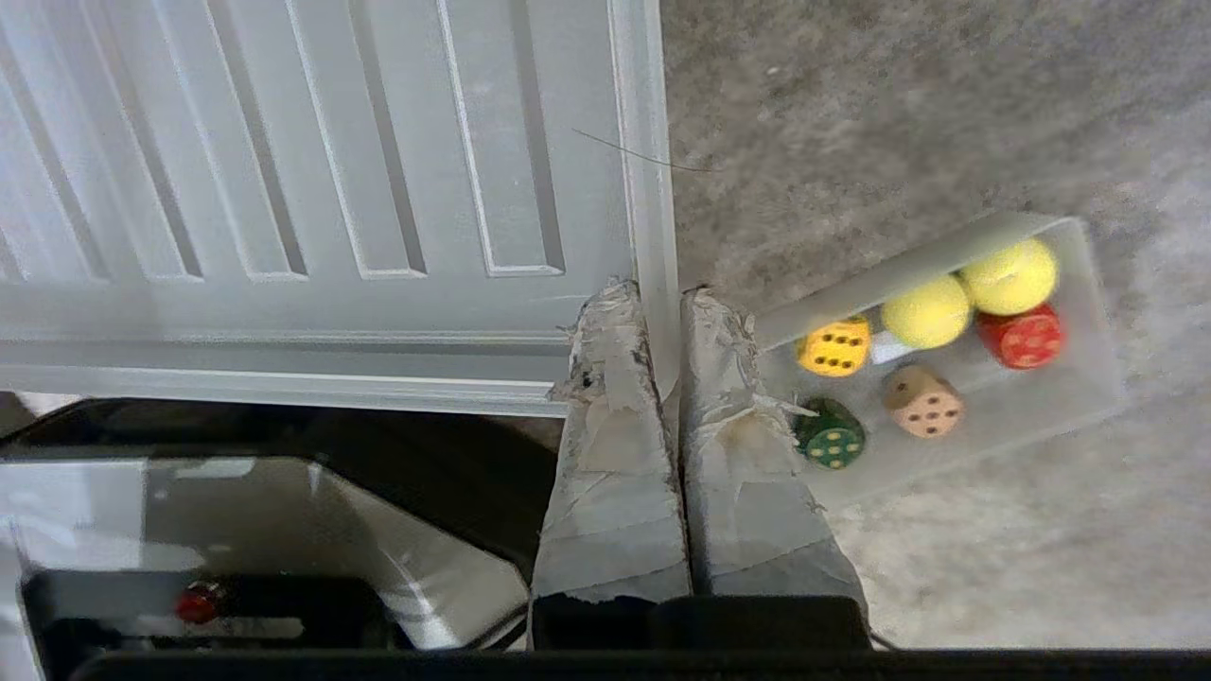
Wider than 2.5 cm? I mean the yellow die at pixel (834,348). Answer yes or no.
yes
